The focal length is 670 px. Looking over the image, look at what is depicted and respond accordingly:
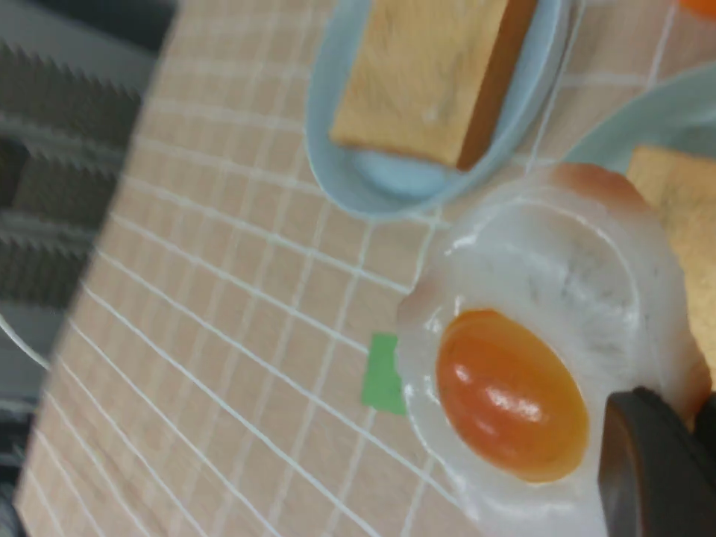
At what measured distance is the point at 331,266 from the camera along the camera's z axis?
41.3 cm

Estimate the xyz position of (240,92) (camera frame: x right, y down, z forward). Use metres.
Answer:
(-0.095, -0.143, 0.563)

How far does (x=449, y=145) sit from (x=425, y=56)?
61 mm

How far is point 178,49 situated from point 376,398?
498 millimetres

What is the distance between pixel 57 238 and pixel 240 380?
1.846 ft

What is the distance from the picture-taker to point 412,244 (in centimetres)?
36.1

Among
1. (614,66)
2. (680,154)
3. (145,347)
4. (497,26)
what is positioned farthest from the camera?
(145,347)

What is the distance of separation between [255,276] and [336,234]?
9.0 centimetres

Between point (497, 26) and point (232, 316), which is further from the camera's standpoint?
point (232, 316)

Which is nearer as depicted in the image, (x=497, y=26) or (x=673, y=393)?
(x=673, y=393)

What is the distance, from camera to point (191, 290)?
1.797ft

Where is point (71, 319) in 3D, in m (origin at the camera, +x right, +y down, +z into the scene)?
(-0.300, 0.054, 0.737)

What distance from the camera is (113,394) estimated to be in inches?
24.17

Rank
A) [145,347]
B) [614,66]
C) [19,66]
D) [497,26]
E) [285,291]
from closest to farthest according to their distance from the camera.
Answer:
[614,66] → [497,26] → [285,291] → [145,347] → [19,66]

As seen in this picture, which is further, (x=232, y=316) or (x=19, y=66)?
(x=19, y=66)

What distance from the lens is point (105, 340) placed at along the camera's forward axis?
2.160 ft

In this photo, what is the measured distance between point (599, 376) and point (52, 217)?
3.011 feet

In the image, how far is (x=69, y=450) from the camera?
66.0 cm

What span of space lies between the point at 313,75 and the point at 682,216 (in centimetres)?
28.0

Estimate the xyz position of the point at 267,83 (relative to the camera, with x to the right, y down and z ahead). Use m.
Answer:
(-0.069, -0.143, 0.532)

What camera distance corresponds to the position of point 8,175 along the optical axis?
873 millimetres

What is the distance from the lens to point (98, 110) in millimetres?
922

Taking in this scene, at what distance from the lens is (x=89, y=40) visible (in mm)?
911
